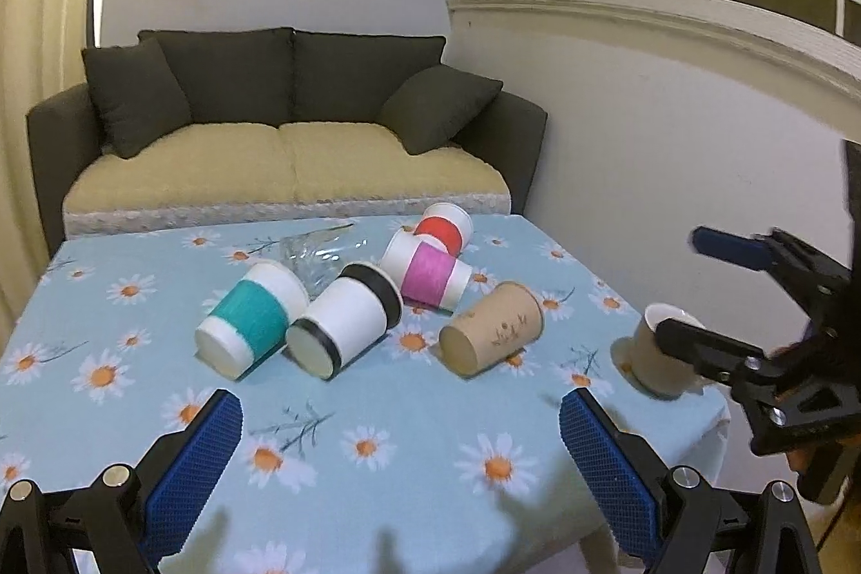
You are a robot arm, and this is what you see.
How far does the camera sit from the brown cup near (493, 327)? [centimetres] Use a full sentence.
In camera coordinates, the brown cup near (493, 327) has a depth of 34.7 centimetres.
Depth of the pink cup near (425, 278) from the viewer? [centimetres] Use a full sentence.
From where the picture was taken, the pink cup near (425, 278) is about 41.6 centimetres away.
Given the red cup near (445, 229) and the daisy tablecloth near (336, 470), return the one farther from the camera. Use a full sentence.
Ranking the red cup near (445, 229) and the daisy tablecloth near (336, 470) by depth, the farther comes out as the red cup.
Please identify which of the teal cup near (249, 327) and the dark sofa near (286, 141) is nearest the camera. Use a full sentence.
The teal cup near (249, 327) and the dark sofa near (286, 141) differ in depth, and the closer of them is the teal cup.
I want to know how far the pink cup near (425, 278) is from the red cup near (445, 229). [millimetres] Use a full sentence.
From the pink cup near (425, 278) to the red cup near (445, 229) it is 98 millimetres.
